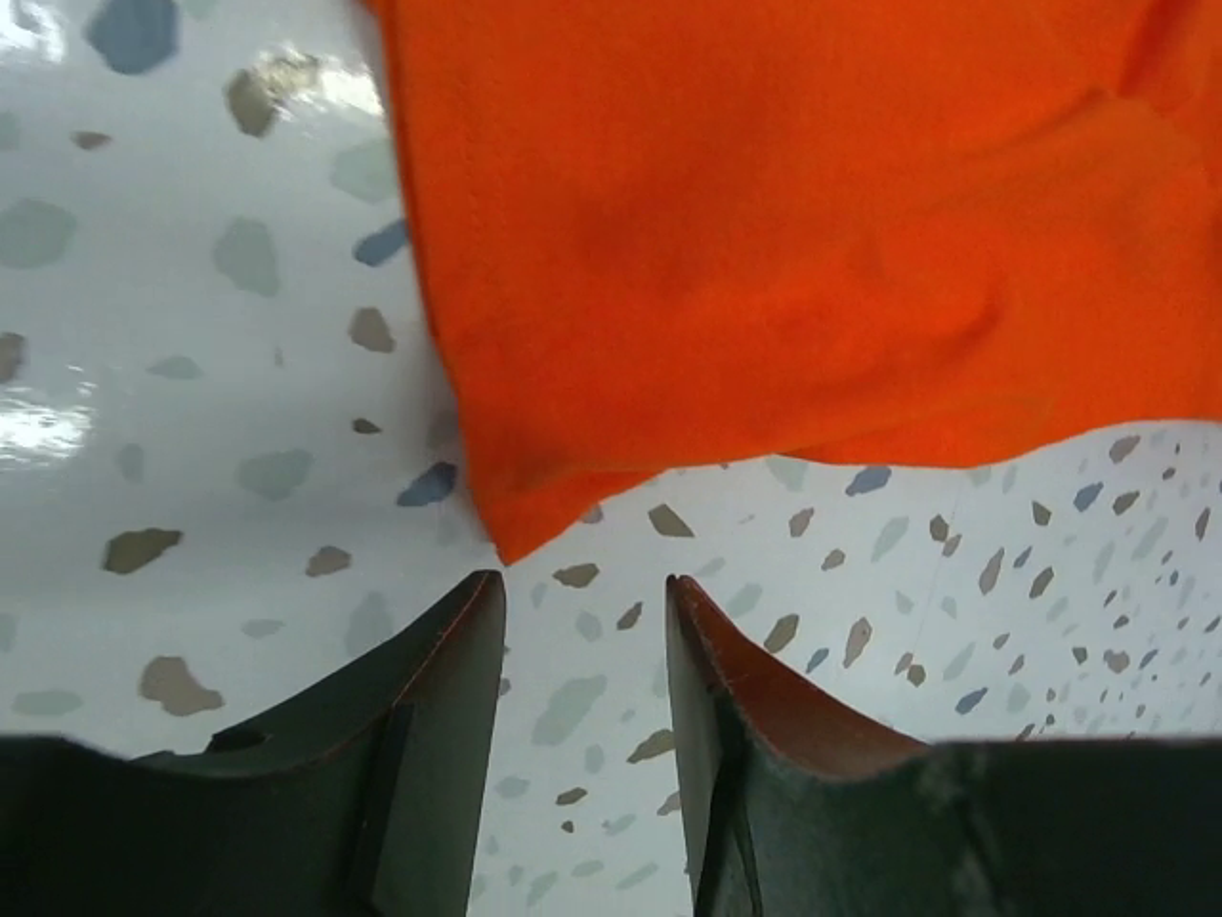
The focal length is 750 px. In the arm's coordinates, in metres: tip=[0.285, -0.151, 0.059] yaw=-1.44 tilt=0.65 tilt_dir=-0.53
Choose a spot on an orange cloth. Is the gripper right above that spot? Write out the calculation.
Orange cloth: at (829, 230)
Spot straight below the gripper: (514, 510)
Offset right in the image: about 0.080 m
Offset up in the image: about 0.066 m
Image right, in the arm's axes = (cos(yaw), sin(yaw)) = (cos(-1.44), sin(-1.44)) = (0.130, -0.991)
Image up, in the arm's axes = (-sin(yaw), cos(yaw)) = (0.991, 0.130)
Move = offset right * image right + offset up * image up = 0.080 * (0.130, -0.991) + 0.066 * (0.991, 0.130) = (0.076, -0.071) m
Goal = tip + move = (0.285, -0.151) + (0.076, -0.071) = (0.361, -0.222) m
Length of the move = sqrt(0.076^2 + (-0.071)^2) = 0.104 m
Lined up (within 0.02 m)? 0.104 >= 0.02, so no
